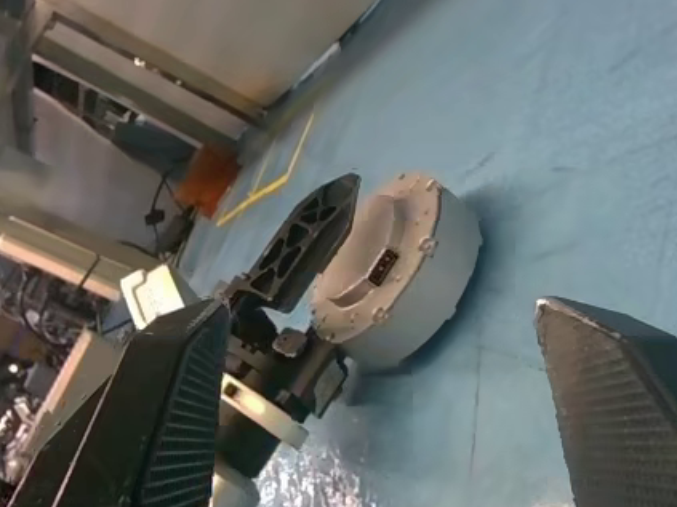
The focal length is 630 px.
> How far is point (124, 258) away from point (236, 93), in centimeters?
about 32.5 cm
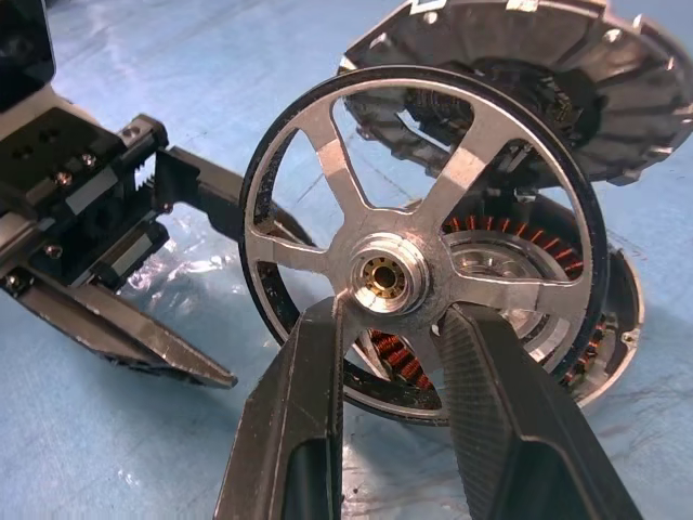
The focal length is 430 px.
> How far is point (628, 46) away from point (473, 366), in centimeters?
about 7.2 cm
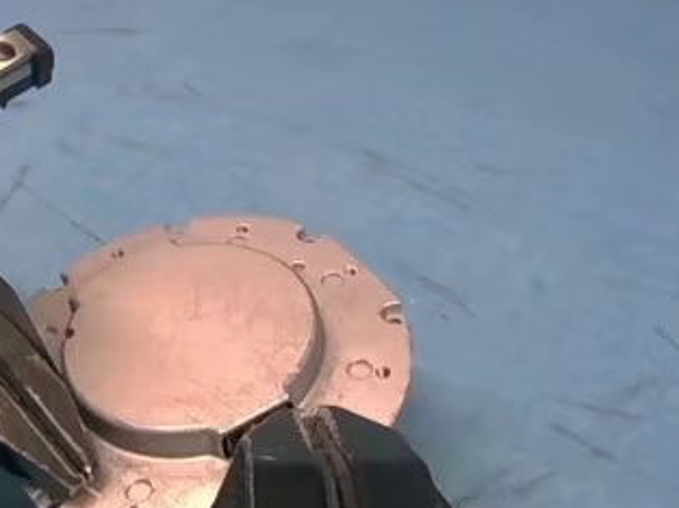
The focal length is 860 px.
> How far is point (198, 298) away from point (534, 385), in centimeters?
about 10.2 cm
